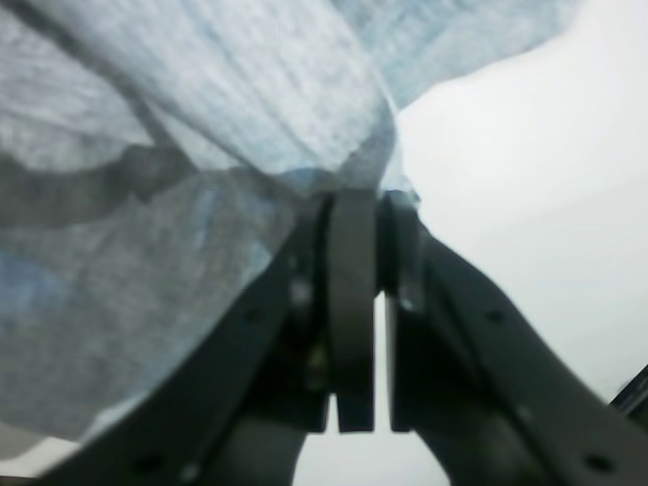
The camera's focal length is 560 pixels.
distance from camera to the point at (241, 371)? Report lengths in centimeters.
Looks like 7.4 centimeters.
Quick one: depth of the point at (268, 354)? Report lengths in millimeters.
Roughly 78 millimeters from the viewpoint.
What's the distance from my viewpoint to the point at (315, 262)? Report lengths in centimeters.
Somewhere near 9.6 centimeters.
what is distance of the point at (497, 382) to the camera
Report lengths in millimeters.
Close to 67 millimeters.
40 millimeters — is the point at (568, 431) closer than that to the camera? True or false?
false
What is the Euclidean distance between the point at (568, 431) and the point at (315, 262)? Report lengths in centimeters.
Estimated: 5.0 centimeters.
